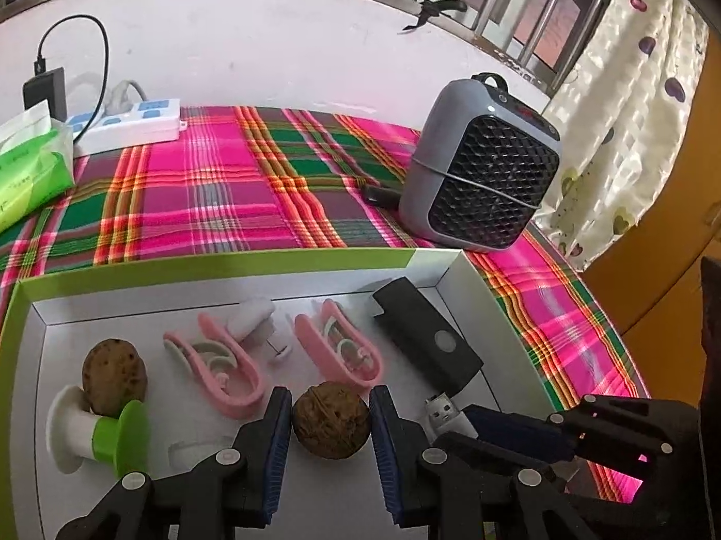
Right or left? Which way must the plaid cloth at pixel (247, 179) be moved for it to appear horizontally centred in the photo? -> right
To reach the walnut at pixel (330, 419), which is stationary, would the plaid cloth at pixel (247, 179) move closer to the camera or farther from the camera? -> closer
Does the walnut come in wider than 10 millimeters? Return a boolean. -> true
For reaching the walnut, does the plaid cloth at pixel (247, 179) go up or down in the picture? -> down
